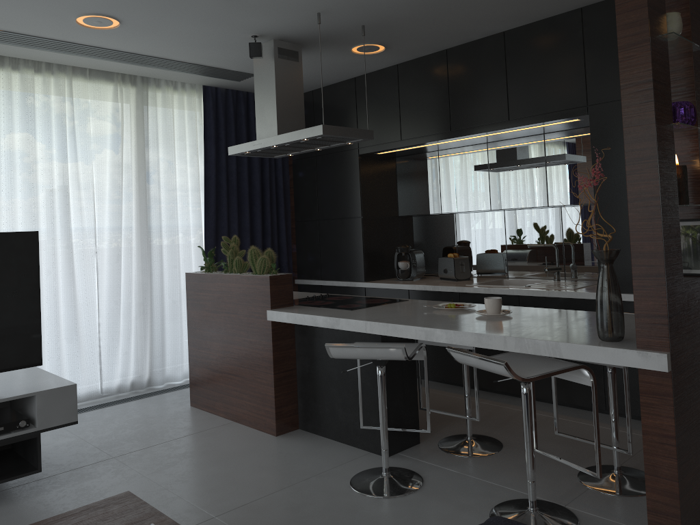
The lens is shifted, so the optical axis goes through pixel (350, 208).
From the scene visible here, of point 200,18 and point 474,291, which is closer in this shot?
point 200,18

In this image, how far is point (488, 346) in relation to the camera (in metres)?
2.51

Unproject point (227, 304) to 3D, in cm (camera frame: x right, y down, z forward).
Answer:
(-81, 64, 400)

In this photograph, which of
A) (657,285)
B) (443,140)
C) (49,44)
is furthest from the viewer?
(443,140)

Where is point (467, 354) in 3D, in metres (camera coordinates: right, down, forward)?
(0.47, 0.58, 2.42)

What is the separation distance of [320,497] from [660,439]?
1.49m

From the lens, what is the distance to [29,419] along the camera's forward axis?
9.56 feet

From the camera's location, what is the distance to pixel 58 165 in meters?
4.54

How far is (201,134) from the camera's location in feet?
17.6

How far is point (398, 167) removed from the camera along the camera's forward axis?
555 cm

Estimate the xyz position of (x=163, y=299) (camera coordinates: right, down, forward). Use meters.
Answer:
(-1.56, 0.76, 5.06)

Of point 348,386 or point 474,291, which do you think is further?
point 474,291

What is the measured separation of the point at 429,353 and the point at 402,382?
56.5 inches

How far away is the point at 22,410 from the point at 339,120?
11.0ft

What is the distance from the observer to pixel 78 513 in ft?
6.45

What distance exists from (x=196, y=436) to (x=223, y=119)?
282 cm

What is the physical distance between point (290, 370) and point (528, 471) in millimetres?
1664

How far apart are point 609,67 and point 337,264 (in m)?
2.82

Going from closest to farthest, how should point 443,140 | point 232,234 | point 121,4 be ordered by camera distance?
point 121,4 < point 443,140 < point 232,234

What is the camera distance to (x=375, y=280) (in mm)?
5310

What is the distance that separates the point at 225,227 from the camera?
17.7 ft

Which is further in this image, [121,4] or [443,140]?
[443,140]

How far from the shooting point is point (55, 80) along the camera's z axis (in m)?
4.55
